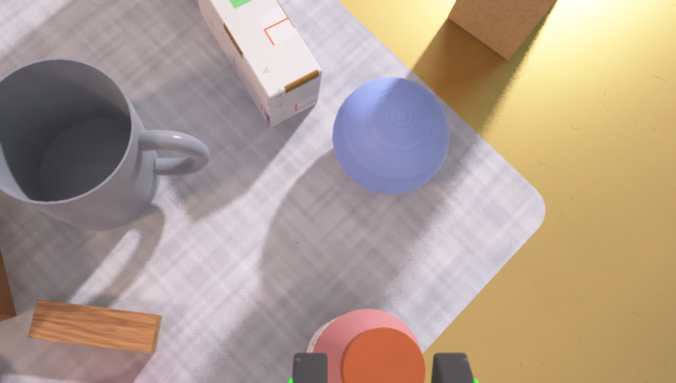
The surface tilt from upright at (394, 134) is 69°.
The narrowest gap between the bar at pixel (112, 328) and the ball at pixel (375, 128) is 12.9cm.
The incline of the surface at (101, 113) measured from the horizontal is 88°.
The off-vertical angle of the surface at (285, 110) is 0°.
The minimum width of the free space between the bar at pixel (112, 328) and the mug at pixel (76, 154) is 4.2cm.
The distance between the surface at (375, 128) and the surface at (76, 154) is 17.7cm.
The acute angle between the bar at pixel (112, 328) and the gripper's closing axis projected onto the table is 7°.
